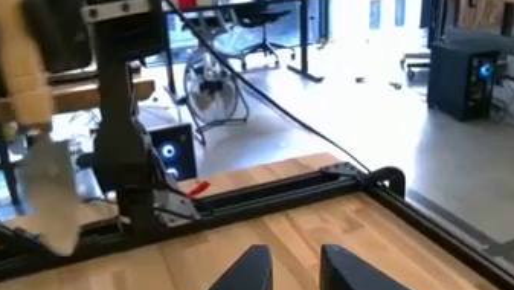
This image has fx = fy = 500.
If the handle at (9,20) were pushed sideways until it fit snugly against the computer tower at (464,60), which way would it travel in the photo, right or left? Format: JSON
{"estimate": "right"}
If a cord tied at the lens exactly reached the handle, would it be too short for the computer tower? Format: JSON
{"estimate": "yes"}
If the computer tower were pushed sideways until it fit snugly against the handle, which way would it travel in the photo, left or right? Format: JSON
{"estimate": "left"}
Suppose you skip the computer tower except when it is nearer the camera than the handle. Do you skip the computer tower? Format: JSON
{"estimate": "yes"}
